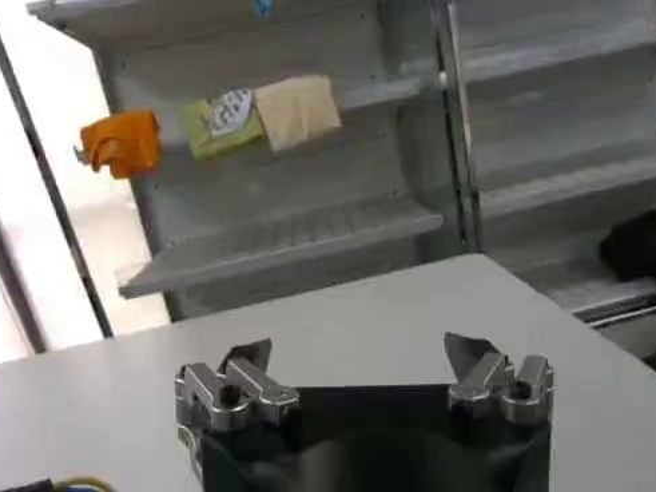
The surface at [51, 79] is more remote from the camera than the surface at [229, 256] by 0.4 metres.
From the camera's viewpoint, the farther of the surface at [384, 304] and the surface at [539, 274] is the surface at [539, 274].
Weighing the surface at [350, 356] against the surface at [523, 193] for camera distance, the nearer is the surface at [350, 356].
The distance from the camera to the surface at [600, 38] comes out to 1.2 metres.
